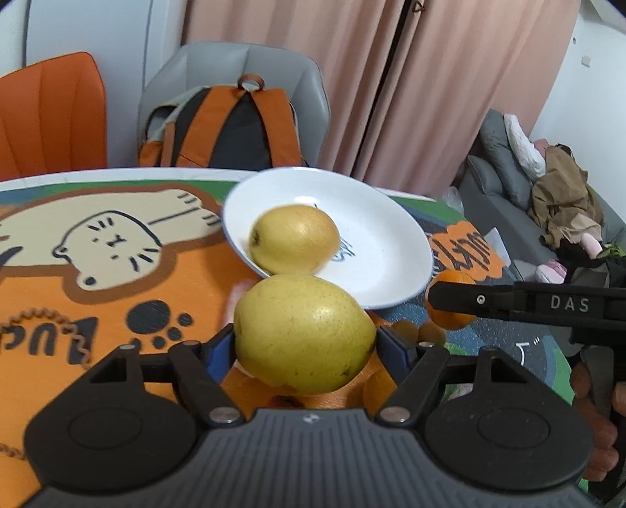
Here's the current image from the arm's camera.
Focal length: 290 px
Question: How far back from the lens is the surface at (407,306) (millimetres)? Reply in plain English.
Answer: From where the picture was taken, the surface at (407,306) is about 272 millimetres away.

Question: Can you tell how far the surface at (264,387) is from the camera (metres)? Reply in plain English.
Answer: Relative to the camera, the surface at (264,387) sits at a depth of 0.184 metres.

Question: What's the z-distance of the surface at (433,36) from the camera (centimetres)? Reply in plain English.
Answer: In this image, the depth of the surface at (433,36) is roughly 107.3 centimetres.

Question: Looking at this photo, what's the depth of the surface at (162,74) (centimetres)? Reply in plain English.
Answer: Measured from the camera, the surface at (162,74) is 53.7 centimetres away.

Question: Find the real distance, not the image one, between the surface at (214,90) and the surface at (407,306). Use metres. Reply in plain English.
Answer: The surface at (407,306) lies at a distance from the surface at (214,90) of about 0.612 metres.

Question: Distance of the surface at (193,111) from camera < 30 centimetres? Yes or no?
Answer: No

